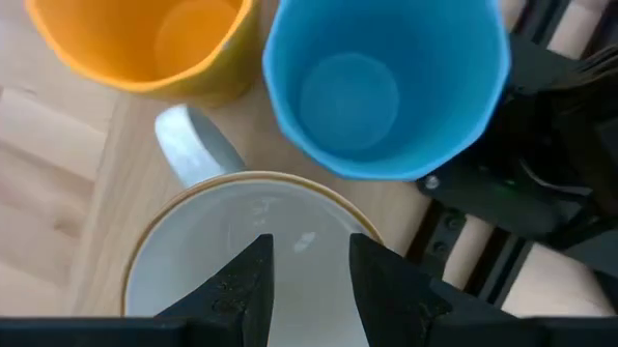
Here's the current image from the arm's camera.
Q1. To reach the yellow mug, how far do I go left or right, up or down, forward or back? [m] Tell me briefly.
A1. Approximately 0.085 meters left, 0.065 meters up and 0.145 meters forward.

